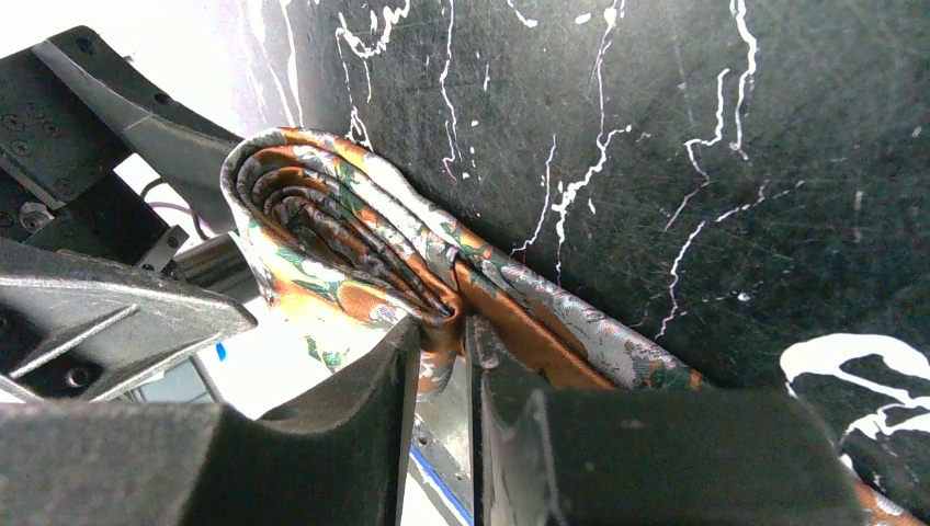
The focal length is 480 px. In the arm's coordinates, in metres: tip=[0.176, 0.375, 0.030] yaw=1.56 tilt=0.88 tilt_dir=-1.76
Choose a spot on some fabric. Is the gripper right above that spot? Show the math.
Fabric: pixel (363, 258)
Where the gripper would land: (440, 324)
Offset right in the image ~ -0.039 m
Offset up in the image ~ 0.005 m
Image right, in the arm's axes = (cos(yaw), sin(yaw)) = (cos(1.56), sin(1.56)) = (0.011, 1.000)
Image up, in the arm's axes = (-sin(yaw), cos(yaw)) = (-1.000, 0.011)
Move = offset right * image right + offset up * image up = -0.039 * (0.011, 1.000) + 0.005 * (-1.000, 0.011) = (-0.005, -0.039) m
Goal = tip + move = (0.176, 0.375) + (-0.005, -0.039) = (0.171, 0.336) m
Length of the move = sqrt((-0.005)**2 + (-0.039)**2) = 0.039 m
Lined up (within 0.02 m)? 0.039 >= 0.02, so no
